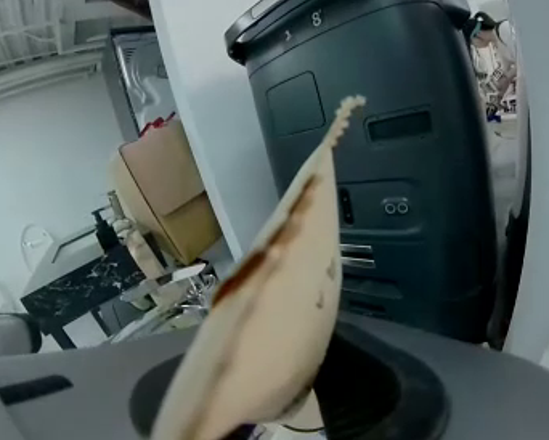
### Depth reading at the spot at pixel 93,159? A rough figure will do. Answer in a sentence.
It's roughly 2.51 metres from the lens.

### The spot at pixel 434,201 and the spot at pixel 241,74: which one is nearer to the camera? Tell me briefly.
Looks like the spot at pixel 434,201.

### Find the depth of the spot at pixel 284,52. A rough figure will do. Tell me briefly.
0.45 metres, roughly.

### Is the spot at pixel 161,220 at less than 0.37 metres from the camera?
no

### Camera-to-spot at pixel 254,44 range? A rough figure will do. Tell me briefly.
Maybe 0.49 metres.

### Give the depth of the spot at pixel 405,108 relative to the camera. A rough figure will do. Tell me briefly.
Close to 0.36 metres.

